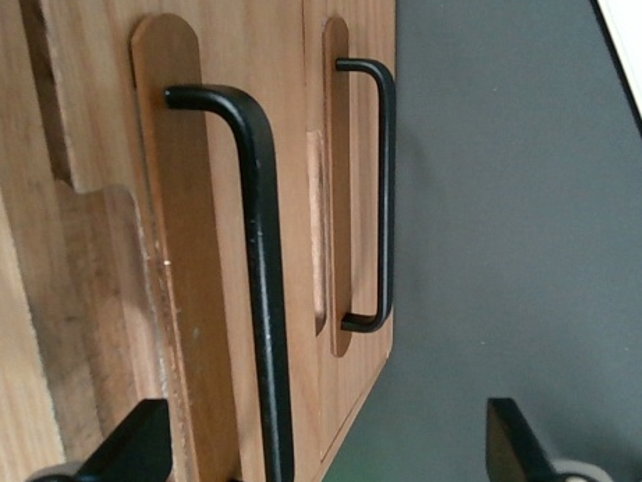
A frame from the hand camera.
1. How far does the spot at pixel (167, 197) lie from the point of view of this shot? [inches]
Roughly 6.9 inches.
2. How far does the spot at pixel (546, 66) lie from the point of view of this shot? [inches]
Roughly 14.6 inches.
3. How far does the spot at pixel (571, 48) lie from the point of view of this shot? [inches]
Roughly 14.2 inches.
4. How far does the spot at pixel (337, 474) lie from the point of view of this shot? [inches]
Roughly 23.4 inches.
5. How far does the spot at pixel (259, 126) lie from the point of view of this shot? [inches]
Roughly 6.5 inches.
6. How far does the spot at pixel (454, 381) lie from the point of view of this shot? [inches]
Roughly 19.4 inches.
